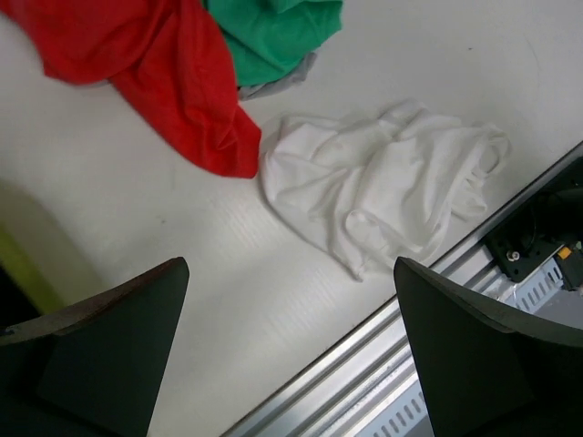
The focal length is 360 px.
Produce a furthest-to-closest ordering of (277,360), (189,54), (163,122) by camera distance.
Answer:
1. (277,360)
2. (163,122)
3. (189,54)

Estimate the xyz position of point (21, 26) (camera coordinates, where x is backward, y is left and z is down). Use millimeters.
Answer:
(-282, 217, -157)

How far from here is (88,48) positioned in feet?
0.966

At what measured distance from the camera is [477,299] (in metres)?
0.097

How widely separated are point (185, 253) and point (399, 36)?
0.341 m

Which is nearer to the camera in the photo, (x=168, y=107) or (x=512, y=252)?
(x=168, y=107)

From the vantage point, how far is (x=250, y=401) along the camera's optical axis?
1.149 ft

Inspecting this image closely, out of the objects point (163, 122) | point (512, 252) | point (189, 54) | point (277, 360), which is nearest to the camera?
point (189, 54)

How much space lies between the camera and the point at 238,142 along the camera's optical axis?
1.133 feet

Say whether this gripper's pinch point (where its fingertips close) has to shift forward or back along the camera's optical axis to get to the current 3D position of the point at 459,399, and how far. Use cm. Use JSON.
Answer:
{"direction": "back", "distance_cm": 5.6}

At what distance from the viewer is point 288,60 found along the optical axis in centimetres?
34.8

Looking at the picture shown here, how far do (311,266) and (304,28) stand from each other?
23.1cm

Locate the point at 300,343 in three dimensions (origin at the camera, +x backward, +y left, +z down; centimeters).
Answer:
(-36.5, -0.6, 12.2)

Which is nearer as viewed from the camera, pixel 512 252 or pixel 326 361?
pixel 326 361

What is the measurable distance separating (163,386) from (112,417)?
0.273 metres

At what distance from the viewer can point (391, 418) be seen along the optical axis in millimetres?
383

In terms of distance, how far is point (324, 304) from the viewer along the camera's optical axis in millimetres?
374

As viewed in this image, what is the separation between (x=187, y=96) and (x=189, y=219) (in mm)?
114

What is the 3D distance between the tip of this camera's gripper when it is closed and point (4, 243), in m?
0.131

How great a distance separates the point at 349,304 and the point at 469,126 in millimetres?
261

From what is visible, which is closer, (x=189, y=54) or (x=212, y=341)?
(x=189, y=54)

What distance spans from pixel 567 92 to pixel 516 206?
0.595 ft

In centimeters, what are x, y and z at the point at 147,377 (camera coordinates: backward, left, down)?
(-11.1, 4.6, 4.8)

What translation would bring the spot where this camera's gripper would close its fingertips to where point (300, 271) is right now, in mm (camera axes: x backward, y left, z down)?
(-219, -8, 32)

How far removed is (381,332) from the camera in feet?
1.267

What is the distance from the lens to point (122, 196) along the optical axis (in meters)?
0.330

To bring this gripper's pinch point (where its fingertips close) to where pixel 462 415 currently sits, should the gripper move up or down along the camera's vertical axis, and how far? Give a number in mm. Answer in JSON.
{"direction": "down", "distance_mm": 32}
